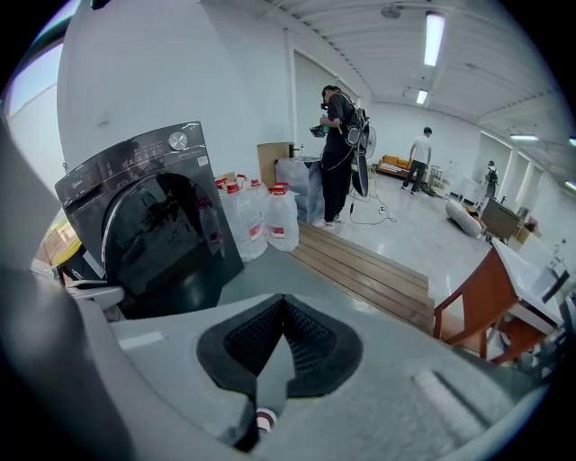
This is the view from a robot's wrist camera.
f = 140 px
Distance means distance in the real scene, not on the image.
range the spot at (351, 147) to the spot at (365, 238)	102 cm
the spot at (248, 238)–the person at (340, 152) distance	111 cm
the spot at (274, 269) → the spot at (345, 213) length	154 cm
